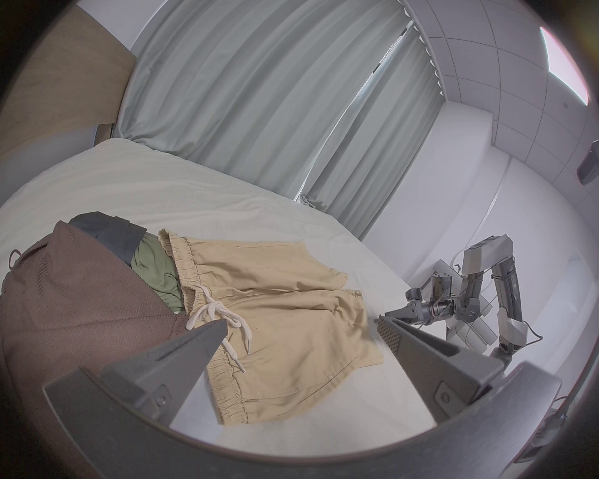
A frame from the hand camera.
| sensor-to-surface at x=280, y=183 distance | 1.287 metres |
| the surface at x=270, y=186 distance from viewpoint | 1.270 metres |
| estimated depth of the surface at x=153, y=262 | 0.187 metres |
